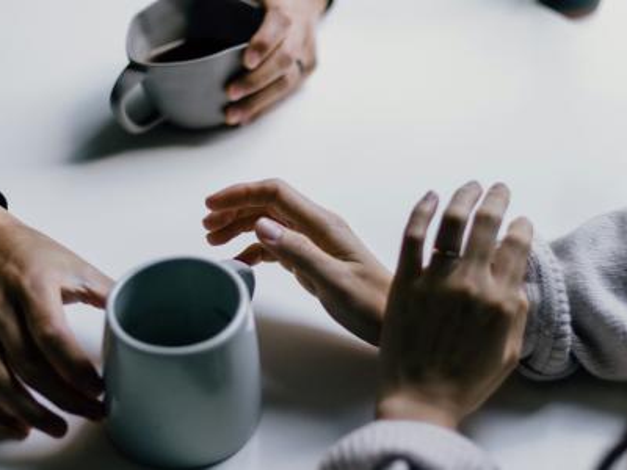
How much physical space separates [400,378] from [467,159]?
9.8 inches

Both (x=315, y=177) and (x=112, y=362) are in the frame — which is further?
(x=315, y=177)

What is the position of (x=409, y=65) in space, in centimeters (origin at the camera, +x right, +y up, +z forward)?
(8, 15, 89)

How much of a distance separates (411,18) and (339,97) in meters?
0.14

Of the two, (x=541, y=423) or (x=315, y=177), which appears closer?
(x=541, y=423)

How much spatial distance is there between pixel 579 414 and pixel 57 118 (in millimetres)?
479

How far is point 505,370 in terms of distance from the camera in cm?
62

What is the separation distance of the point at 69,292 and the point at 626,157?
44 centimetres

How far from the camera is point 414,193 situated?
775 millimetres

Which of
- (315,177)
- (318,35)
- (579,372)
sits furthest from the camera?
(318,35)

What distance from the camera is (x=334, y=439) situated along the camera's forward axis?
0.61m

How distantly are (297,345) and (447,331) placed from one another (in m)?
0.11

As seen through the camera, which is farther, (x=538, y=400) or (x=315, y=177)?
(x=315, y=177)

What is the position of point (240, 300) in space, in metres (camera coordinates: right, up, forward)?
(-0.04, -0.03, 0.56)

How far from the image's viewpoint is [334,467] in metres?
0.55

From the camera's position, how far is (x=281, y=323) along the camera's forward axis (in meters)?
0.68

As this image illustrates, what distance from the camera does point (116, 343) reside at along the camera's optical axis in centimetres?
54

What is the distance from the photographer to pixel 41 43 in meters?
0.92

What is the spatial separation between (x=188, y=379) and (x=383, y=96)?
1.31 feet

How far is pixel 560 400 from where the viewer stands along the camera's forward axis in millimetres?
630

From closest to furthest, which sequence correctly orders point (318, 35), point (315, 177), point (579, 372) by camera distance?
point (579, 372) → point (315, 177) → point (318, 35)

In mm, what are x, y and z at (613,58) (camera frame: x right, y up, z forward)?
(266, 157, 898)

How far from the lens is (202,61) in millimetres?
782
